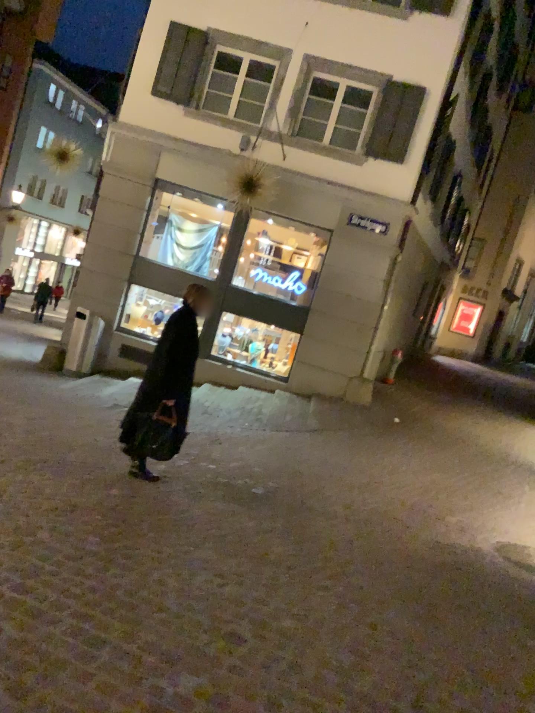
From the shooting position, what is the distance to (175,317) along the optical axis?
438 centimetres

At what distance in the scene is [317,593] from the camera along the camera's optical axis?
3.19 meters

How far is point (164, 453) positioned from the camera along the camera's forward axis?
453 cm

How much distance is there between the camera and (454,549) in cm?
448

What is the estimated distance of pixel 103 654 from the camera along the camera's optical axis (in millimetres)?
2232

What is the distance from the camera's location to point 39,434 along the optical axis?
4.93 metres

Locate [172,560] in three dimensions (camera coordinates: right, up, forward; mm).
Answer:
(-504, -1134, 3193)

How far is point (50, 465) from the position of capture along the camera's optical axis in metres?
4.30

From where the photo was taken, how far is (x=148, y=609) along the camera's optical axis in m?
2.62

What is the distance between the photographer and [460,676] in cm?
271

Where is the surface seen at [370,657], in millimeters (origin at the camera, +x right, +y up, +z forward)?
(466, -1384, 2666)

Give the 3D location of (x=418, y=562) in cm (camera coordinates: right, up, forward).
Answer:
(102, -144, 400)

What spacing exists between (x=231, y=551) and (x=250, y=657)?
1067 millimetres

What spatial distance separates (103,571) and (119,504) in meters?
0.98

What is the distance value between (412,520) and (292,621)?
234cm
